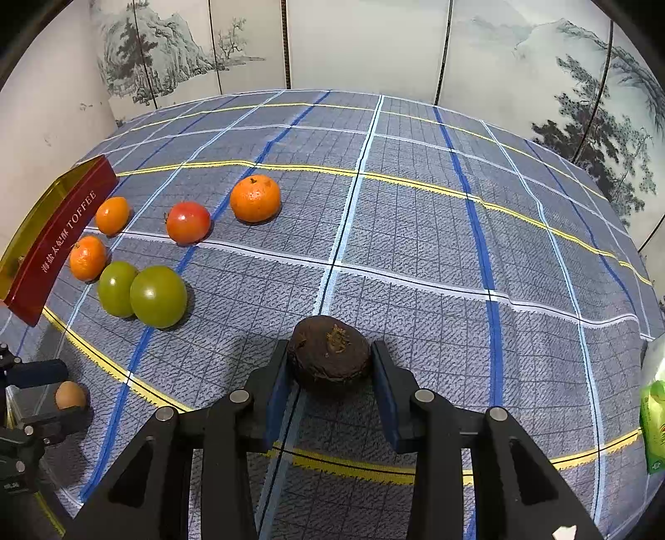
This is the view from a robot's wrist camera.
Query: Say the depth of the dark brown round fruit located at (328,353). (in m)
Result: 0.103 m or so.
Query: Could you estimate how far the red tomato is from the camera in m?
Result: 0.154 m.
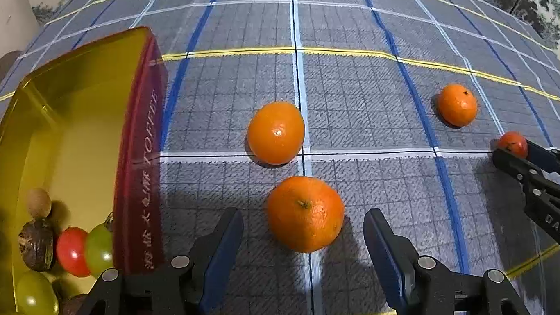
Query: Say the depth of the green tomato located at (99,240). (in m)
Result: 0.093 m or so.
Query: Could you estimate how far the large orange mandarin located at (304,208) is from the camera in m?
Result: 0.116 m.
